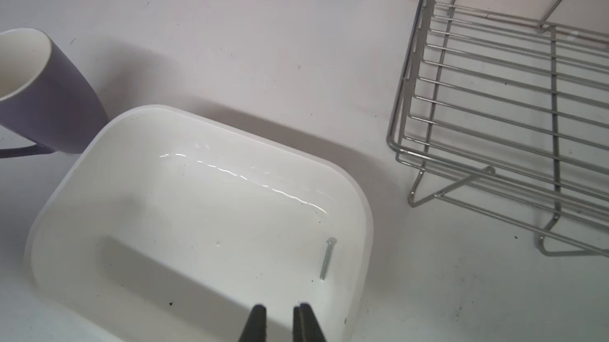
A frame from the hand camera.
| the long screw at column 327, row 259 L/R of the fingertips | right |
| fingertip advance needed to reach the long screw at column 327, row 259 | 12.3 centimeters |
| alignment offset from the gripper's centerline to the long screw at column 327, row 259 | 4.4 centimeters right, 9.8 centimeters down |
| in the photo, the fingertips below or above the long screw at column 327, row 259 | below |
